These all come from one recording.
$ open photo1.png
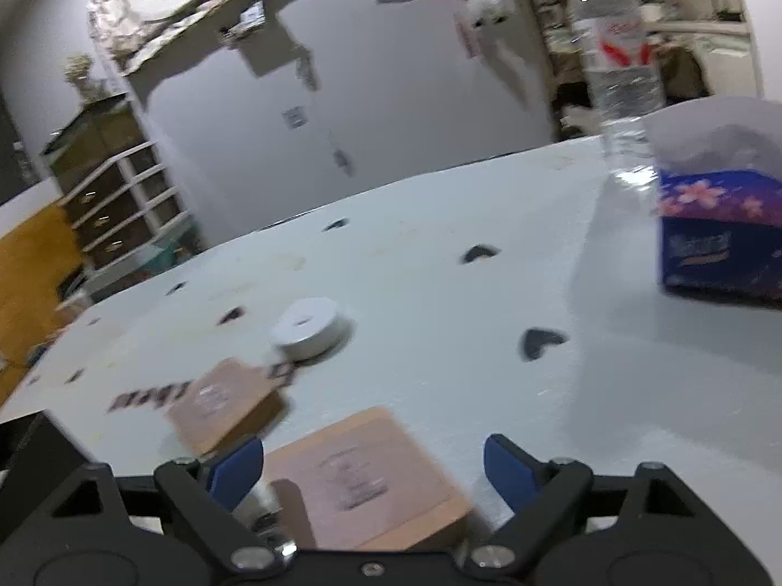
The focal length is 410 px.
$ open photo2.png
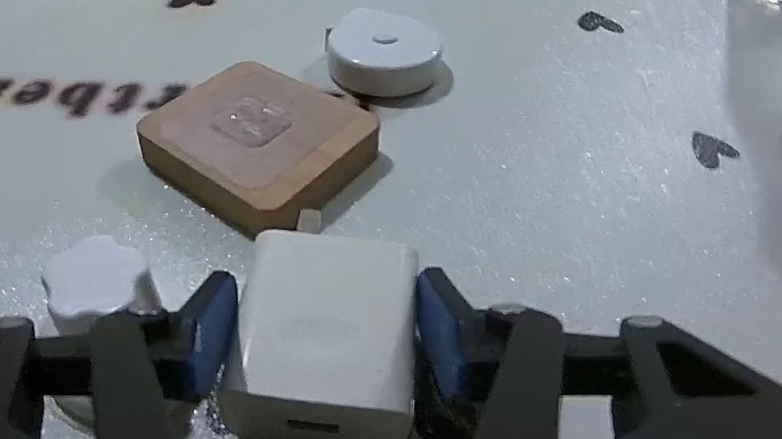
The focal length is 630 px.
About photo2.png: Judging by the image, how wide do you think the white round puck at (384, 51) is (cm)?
5.1 cm
